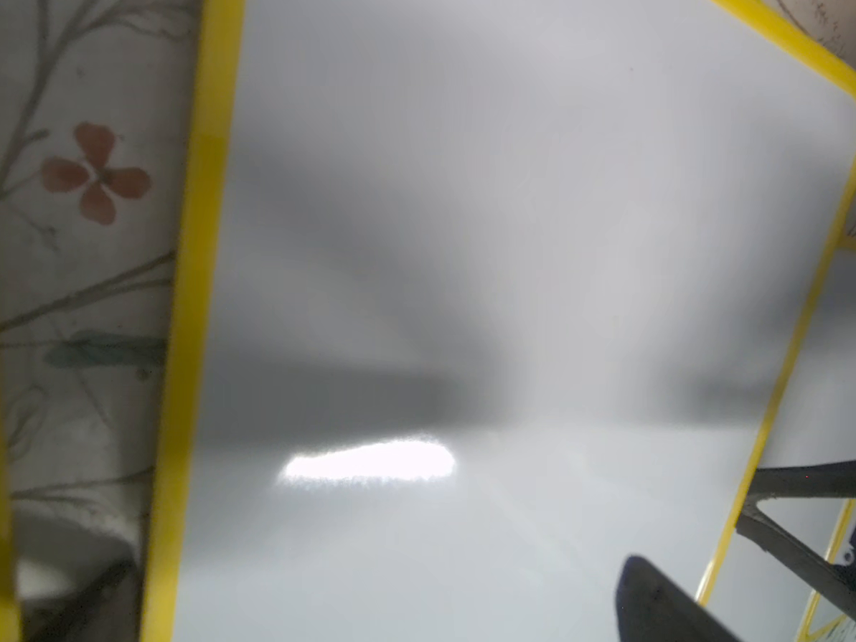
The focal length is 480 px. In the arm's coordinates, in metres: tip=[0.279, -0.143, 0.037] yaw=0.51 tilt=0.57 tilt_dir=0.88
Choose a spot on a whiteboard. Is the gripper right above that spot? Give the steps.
Whiteboard: pixel (506, 278)
Going straight down, the gripper lands at: (331, 523)
Error right in the image ≈ 0.045 m
Error up in the image ≈ 0.050 m
Image right, in the arm's axes = (cos(yaw), sin(yaw)) = (cos(0.51), sin(0.51)) = (0.873, 0.488)
Image up, in the arm's axes = (-sin(yaw), cos(yaw)) = (-0.488, 0.873)
Move = error right × image right + error up × image up = 0.045 × (0.873, 0.488) + 0.050 × (-0.488, 0.873) = (0.015, 0.066) m
Target = tip + move = (0.279, -0.143) + (0.015, 0.066) = (0.294, -0.077) m
Distance to move = √(0.015² + 0.066²) = 0.068 m
Lined up (within 0.02 m)? 0.068 ≥ 0.02, so no
